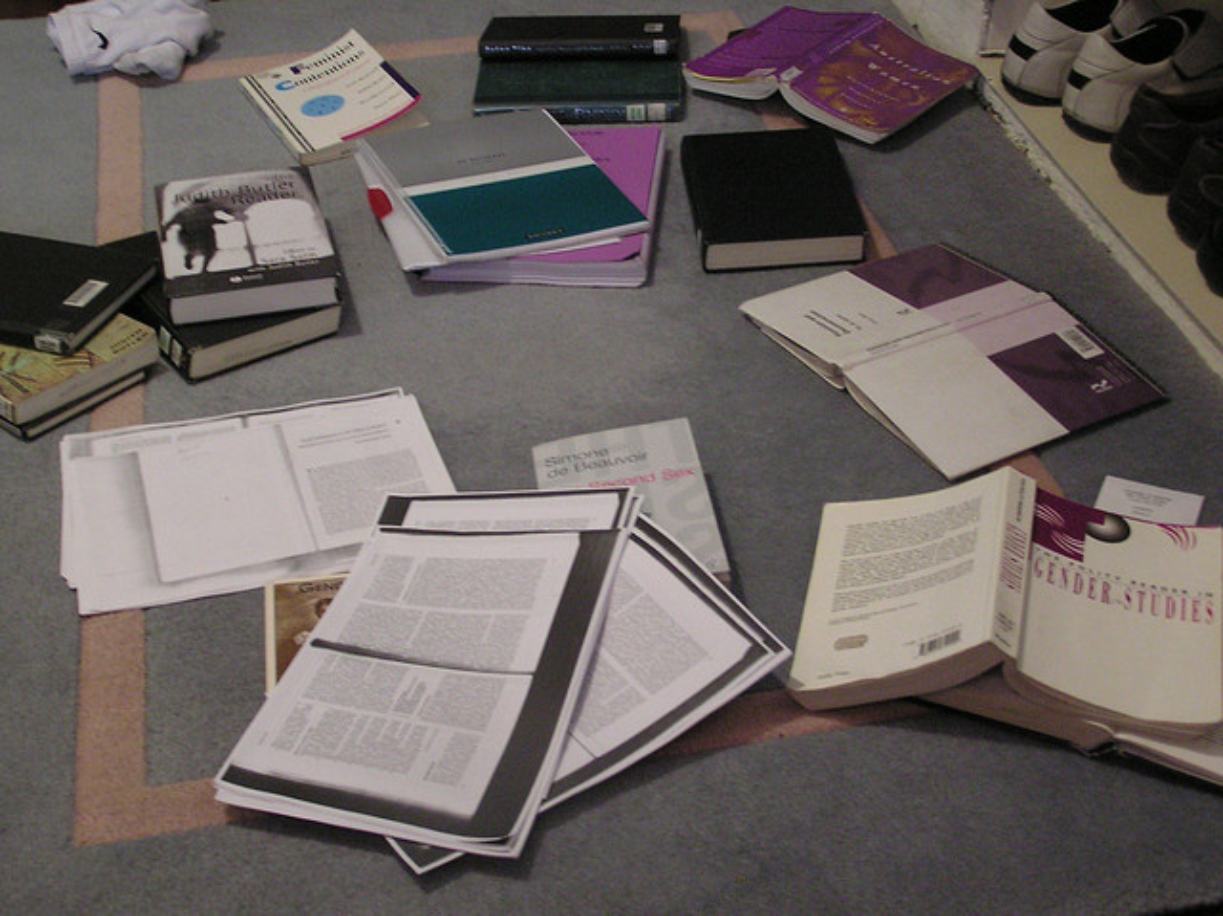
Q: Say the depth of the dark green hardcover book seen at x=583, y=88.
A: 6.1 ft from the camera.
Q: Can you tell whether the white and black book cover seen at x=245, y=245 is broader than 0.8 ft?
A: nope
Q: Before I go further, how long is the teal and white book cover seen at x=505, y=186?
A: That's around 0.9 ft.
Q: The open paperback book seen at x=954, y=356 and the black paperback book seen at x=581, y=37: which is the larger item?
A: The open paperback book, by longest dimension.
Q: What is the longest dimension of the dark green hardcover book seen at x=583, y=88?
A: It's about 0.7 ft long.
